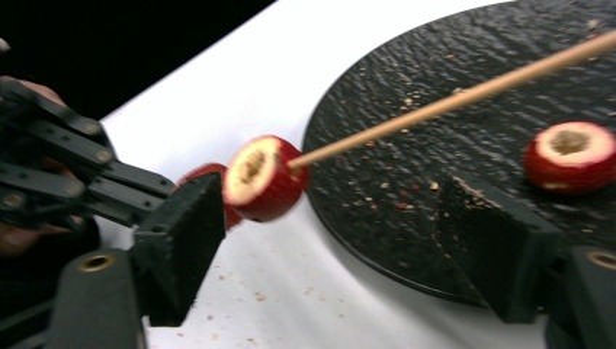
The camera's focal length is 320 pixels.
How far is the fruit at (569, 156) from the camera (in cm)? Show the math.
Actual span ≈ 3.0 cm
Edge pixels: (569, 122), (569, 194)
Span in pixels = 194 − 122 = 72 px
Depth = focal length × actual span ÷ span in pixels = 320 × 3.0 ÷ 72 = 13.3 cm
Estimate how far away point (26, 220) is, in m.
0.145
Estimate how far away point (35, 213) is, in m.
0.145
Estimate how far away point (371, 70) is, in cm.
23.3
